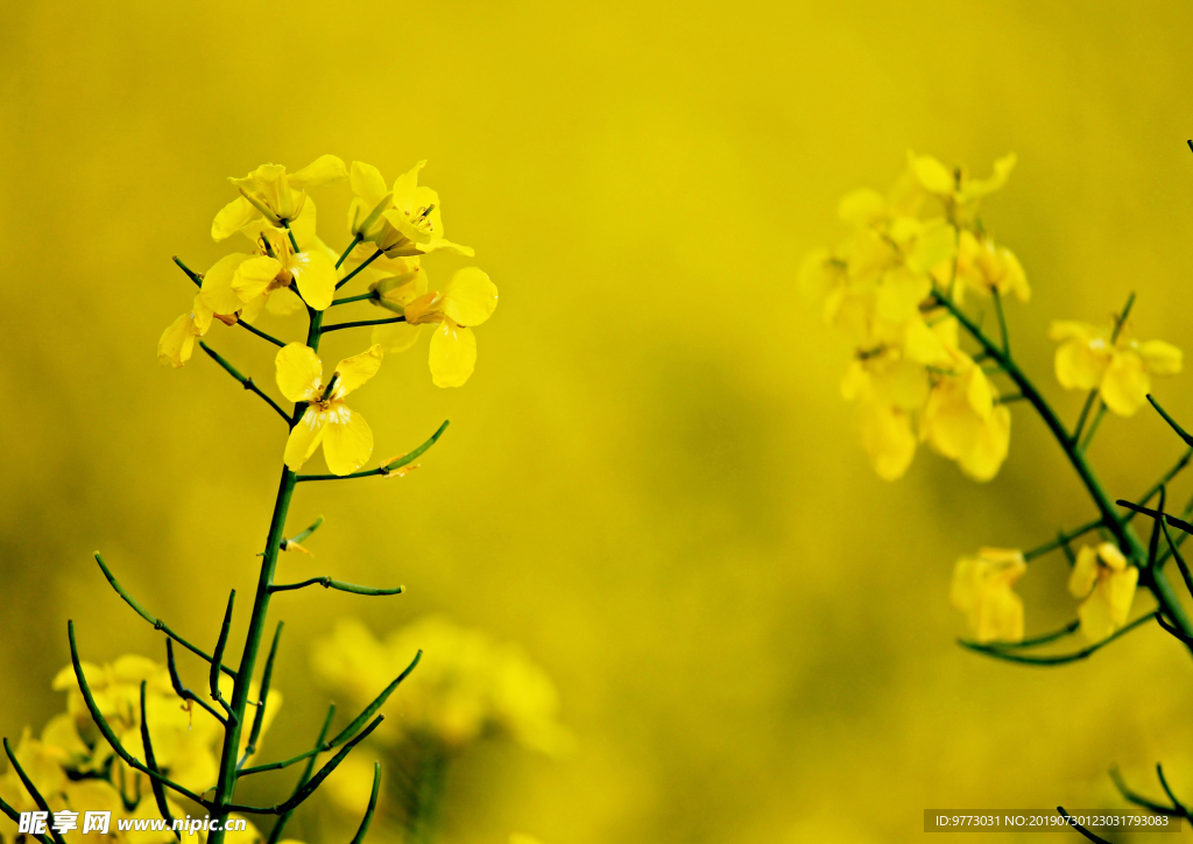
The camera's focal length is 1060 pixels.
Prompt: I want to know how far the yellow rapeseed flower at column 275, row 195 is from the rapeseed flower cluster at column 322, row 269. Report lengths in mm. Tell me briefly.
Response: Somewhere around 20 mm.

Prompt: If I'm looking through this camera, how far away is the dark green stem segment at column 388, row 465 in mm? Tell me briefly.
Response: Close to 182 mm.

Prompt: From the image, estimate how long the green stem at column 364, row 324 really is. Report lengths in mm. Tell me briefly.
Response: I'd say 14 mm.

